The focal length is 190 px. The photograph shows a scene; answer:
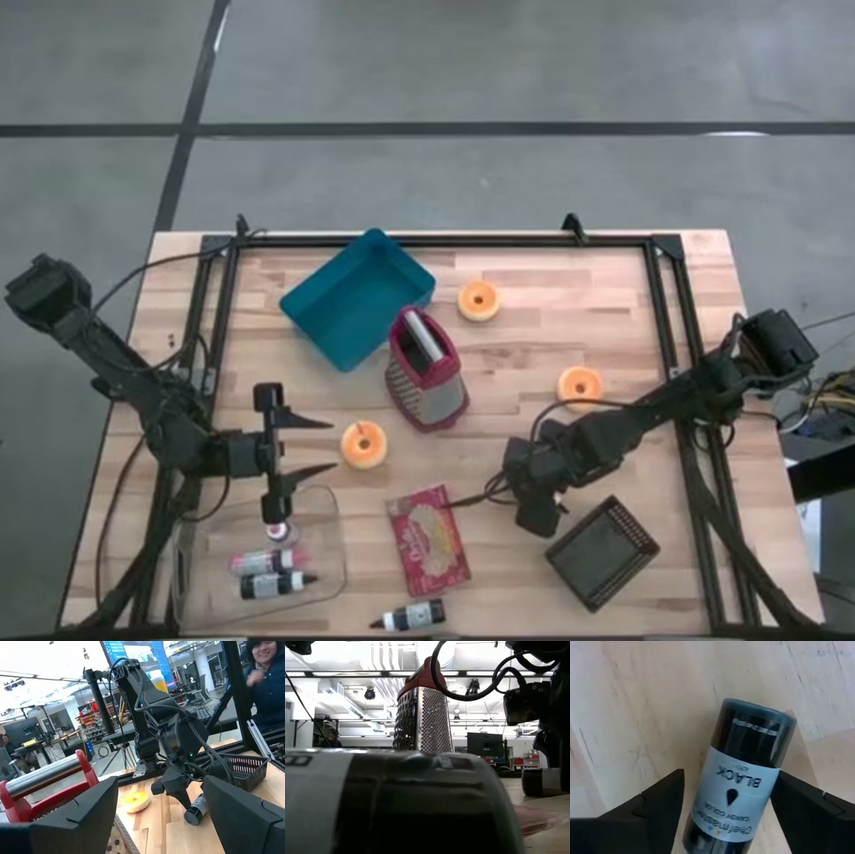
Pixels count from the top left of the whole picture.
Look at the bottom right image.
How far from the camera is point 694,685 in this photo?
11.2 cm

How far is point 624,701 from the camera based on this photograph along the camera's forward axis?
12.1 cm

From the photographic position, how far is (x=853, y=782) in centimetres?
10.6

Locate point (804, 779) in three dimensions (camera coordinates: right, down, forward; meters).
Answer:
(0.053, 0.018, 0.110)

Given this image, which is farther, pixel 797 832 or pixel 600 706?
pixel 600 706

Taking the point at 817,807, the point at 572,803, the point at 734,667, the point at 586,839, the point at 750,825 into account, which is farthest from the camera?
the point at 572,803

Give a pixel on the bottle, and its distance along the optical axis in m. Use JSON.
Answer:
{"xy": [738, 780], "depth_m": 0.079}

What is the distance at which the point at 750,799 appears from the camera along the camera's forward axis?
8.1 centimetres

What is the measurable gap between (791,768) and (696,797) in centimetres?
5.7

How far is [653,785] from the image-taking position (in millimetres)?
83

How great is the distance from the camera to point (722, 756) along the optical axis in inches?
3.17

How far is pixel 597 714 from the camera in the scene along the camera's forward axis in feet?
0.413

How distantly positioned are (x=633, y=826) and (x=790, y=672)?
102 mm

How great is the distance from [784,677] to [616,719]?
0.345 ft

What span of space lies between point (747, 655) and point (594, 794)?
0.446ft

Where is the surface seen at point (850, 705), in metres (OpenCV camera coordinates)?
(0.072, -0.022, 0.100)

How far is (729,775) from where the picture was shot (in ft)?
0.261

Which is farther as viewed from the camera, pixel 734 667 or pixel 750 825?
pixel 734 667
